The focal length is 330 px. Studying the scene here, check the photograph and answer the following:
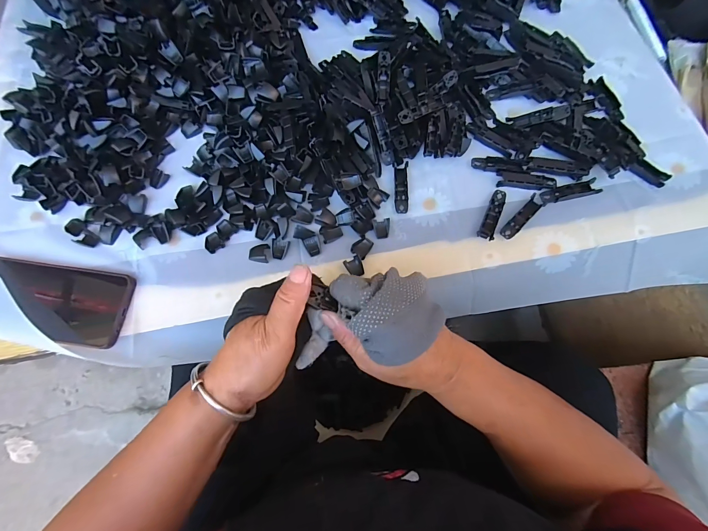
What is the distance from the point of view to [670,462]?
1.226 ft

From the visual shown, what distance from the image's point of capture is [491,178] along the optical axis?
38.6 centimetres

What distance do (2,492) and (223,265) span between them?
2.806 feet

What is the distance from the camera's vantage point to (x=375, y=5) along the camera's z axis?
46.3 centimetres

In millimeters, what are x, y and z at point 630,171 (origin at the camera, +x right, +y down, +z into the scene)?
(313, -106, 379)

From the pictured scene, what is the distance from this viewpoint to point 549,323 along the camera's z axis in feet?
2.744

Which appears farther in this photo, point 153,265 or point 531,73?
point 531,73

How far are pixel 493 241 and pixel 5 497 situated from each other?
3.592ft

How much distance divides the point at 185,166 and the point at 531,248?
406 mm

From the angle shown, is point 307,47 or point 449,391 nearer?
point 449,391

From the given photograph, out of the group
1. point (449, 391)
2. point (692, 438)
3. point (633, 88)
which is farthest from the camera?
point (633, 88)

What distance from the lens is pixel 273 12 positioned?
17.79 inches

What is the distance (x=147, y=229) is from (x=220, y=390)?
23.2cm

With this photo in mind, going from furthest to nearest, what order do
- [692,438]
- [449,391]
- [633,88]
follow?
[633,88]
[692,438]
[449,391]

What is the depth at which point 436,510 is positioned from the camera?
0.208m

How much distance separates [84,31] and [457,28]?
46.0cm

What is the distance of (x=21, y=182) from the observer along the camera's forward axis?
399 millimetres

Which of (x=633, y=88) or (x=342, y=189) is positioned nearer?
(x=342, y=189)

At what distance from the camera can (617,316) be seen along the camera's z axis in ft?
2.044

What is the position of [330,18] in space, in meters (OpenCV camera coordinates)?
(-0.034, -0.353, 0.480)

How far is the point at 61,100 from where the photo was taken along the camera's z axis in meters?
0.400

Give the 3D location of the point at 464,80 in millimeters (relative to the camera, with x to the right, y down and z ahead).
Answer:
(138, -232, 419)

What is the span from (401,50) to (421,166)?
14.8 centimetres
